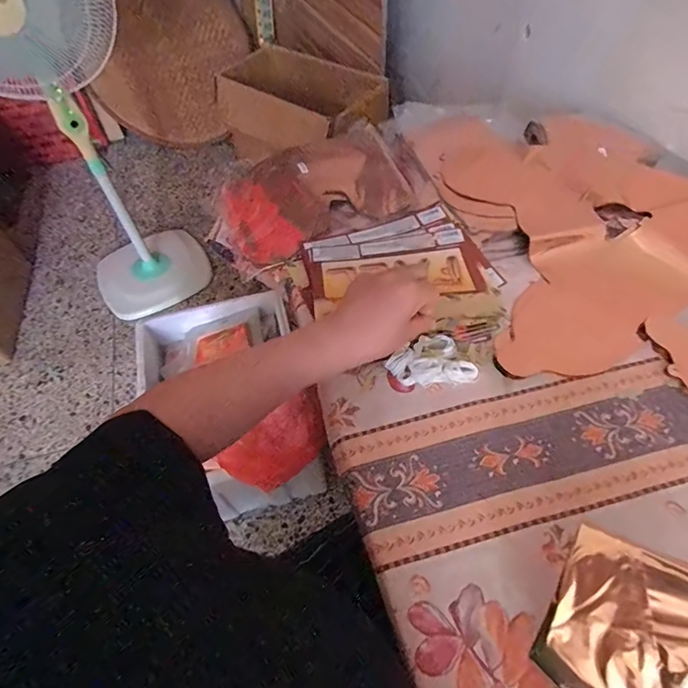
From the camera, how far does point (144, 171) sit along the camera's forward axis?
1705 millimetres

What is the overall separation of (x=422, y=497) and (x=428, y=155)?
19.03 inches

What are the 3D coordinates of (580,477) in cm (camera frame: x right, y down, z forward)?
(22.3, 12.6, 40.5)

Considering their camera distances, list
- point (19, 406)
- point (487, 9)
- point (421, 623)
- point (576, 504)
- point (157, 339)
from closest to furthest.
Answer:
point (421, 623) → point (576, 504) → point (157, 339) → point (19, 406) → point (487, 9)

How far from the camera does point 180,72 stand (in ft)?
5.51

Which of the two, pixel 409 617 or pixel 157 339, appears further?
pixel 157 339

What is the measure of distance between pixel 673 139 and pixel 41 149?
2.10 meters

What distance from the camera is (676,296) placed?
0.50 m

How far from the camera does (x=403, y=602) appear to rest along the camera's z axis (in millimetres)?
357

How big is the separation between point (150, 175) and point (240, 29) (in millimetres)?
682

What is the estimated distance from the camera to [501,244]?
564 mm

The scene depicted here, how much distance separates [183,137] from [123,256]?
73.6 centimetres

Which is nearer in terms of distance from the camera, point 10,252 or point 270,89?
point 270,89

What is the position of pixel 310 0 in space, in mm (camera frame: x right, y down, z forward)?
(-112, -1149, 1437)

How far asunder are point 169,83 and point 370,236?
1632 millimetres

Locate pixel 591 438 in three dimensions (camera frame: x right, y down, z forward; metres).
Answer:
(0.245, 0.094, 0.425)

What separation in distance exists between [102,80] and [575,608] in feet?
6.49

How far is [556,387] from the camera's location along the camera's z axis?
0.46m

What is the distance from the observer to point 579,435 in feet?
1.40

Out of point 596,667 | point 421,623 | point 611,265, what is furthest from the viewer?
point 611,265

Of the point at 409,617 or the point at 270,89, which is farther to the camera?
the point at 270,89

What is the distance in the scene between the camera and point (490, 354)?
0.48 m

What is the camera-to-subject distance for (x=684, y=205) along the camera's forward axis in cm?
55.8
